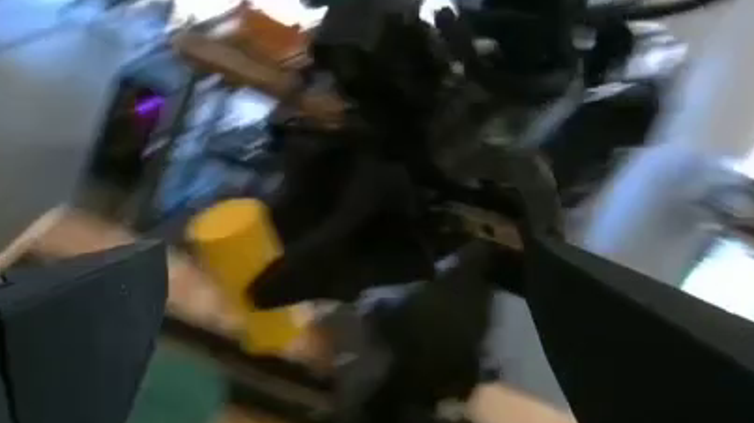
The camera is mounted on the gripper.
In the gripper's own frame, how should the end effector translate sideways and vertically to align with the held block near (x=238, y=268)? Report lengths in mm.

Shift 33 mm to the left and 74 mm down.

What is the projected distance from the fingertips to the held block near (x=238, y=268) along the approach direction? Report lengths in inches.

Roughly 5.1 in ahead of the tips.

